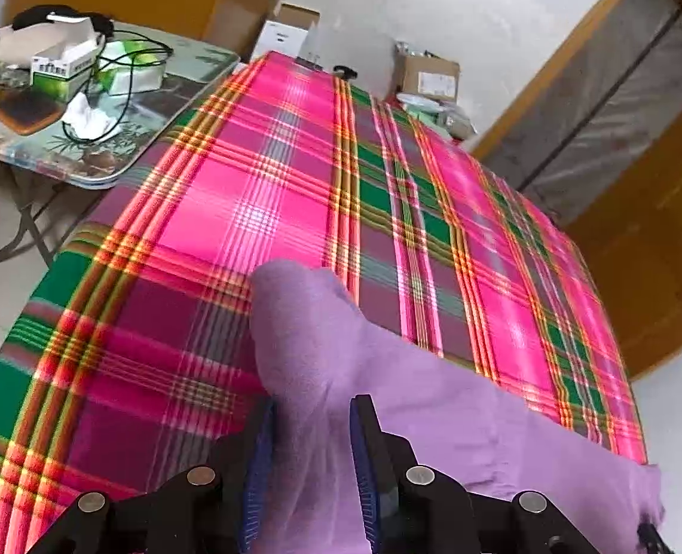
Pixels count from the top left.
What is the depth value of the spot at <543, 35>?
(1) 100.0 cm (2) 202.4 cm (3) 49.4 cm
(1)
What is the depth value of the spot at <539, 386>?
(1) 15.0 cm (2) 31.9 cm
(2)
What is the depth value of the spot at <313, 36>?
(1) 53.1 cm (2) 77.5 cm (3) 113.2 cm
(3)
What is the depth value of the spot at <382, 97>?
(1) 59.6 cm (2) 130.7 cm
(2)
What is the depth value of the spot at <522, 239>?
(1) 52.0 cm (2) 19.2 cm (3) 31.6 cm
(1)
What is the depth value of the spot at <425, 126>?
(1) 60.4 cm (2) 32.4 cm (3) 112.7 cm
(1)
